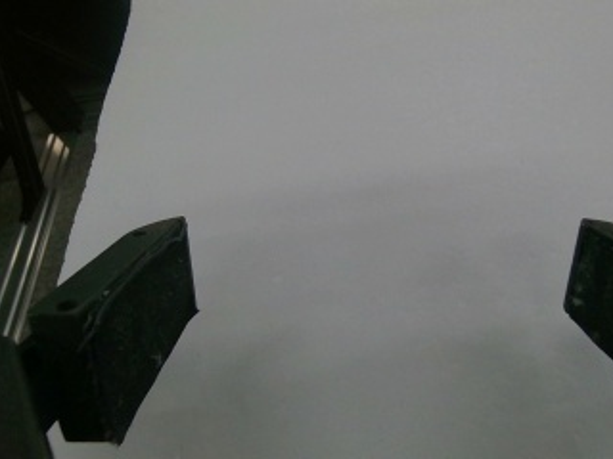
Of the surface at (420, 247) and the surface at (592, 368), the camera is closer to the surface at (592, 368).
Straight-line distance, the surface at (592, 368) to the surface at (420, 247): seven centimetres.
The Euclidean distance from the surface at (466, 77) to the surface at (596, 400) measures sixteen centimetres.
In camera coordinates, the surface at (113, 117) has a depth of twenty-three centimetres.
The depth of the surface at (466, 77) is twenty centimetres.
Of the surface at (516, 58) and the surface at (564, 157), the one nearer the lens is the surface at (564, 157).
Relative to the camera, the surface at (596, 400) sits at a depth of twelve centimetres.
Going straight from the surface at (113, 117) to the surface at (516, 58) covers twenty-one centimetres.
